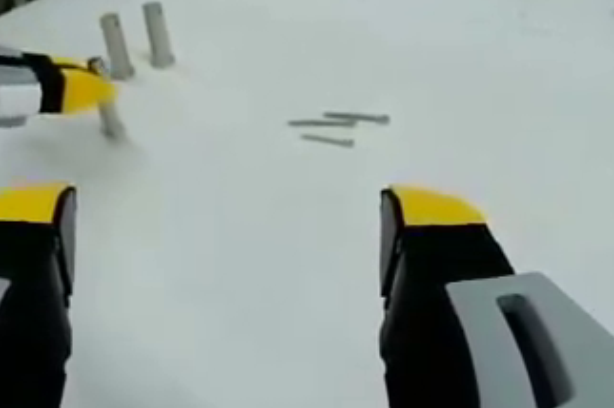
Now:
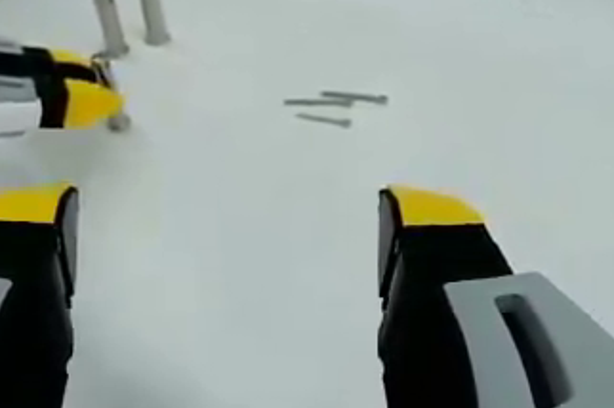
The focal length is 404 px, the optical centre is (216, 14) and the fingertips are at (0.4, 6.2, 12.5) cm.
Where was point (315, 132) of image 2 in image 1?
[318, 152]
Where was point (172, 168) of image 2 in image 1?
[175, 185]
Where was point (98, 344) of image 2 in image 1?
[96, 348]
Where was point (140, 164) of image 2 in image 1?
[140, 180]
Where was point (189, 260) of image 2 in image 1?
[192, 272]
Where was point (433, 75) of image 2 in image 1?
[433, 93]
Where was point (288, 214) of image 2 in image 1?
[291, 230]
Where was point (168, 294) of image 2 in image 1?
[171, 304]
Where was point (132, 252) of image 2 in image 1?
[134, 263]
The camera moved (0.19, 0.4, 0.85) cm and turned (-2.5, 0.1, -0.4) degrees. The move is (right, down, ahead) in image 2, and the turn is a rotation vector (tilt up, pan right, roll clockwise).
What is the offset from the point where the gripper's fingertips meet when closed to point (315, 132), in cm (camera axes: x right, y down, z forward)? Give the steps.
Match in image 1: (318, 152)
Lens distortion: small
Corrected for the turn = (318, 152) rotated by (2.5, -0.1, 0.4) degrees = (315, 133)
Disparity in y = 133 - 132 = 1 px, too small to triangulate
Depth: about 26.6 cm
Right of the camera: about 6.9 cm
Down from the camera: about 8.2 cm
From the fingertips = (right, down, depth) - fingertips = (6.9, 8.2, 26.6) - (0.4, 6.2, 12.5) = (6.5, 2.0, 14.1) cm
Is that point where the fingertips would close? no
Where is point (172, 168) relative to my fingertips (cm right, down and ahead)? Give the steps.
Match in image 1: (175, 185)
Lens distortion: small
Corrected for the turn = (175, 185) rotated by (2.5, -0.1, 0.4) degrees = (174, 164)
Disparity in y = 164 - 168 = -4 px, too small to triangulate
Depth: about 25.0 cm
Right of the camera: about -2.9 cm
Down from the camera: about 10.1 cm
From the fingertips = (right, down, depth) - fingertips = (-2.9, 10.1, 25.0) - (0.4, 6.2, 12.5) = (-3.3, 3.9, 12.5) cm
Is that point where the fingertips would close? no
